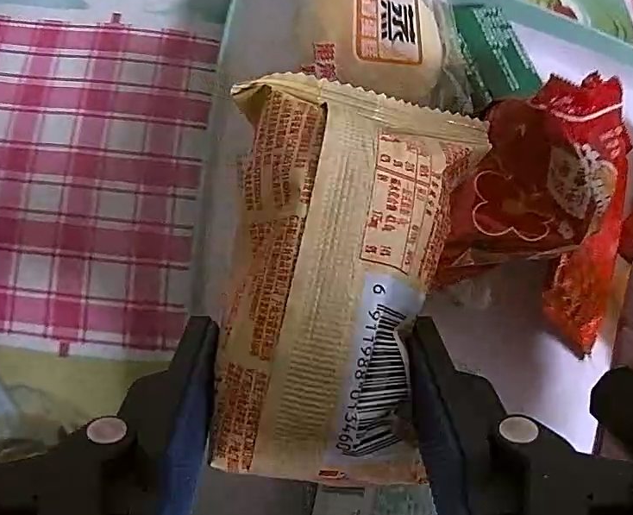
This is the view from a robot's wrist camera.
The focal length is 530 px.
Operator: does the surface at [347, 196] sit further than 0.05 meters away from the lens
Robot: Yes
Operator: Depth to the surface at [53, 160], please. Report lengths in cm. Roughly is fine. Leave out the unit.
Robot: 17
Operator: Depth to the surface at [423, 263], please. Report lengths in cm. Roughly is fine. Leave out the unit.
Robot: 11
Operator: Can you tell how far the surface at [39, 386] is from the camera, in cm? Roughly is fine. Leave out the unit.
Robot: 15
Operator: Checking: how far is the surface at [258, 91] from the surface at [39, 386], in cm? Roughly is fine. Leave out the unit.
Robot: 12
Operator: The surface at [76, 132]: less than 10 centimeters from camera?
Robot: No
